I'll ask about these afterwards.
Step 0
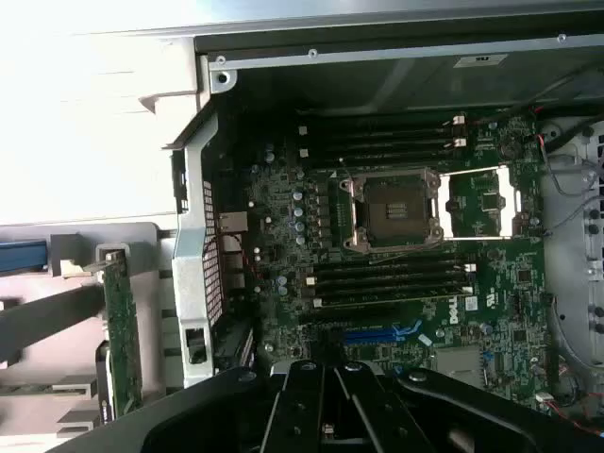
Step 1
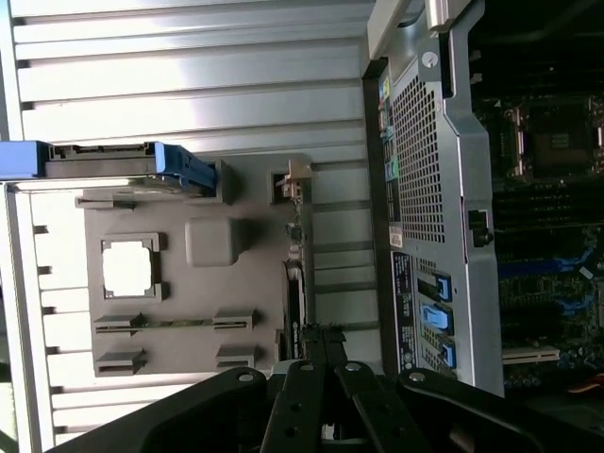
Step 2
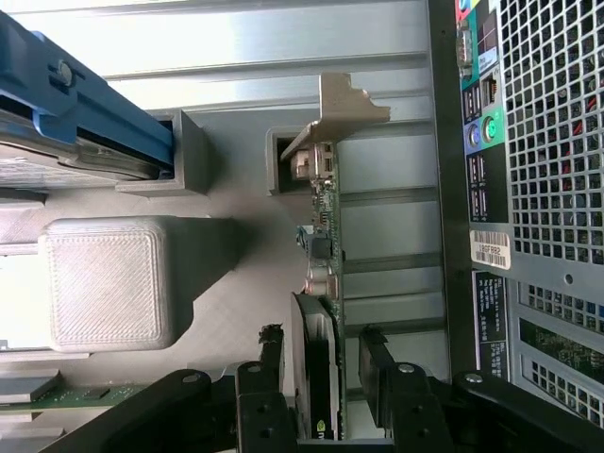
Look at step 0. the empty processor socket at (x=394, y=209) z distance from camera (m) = 0.349
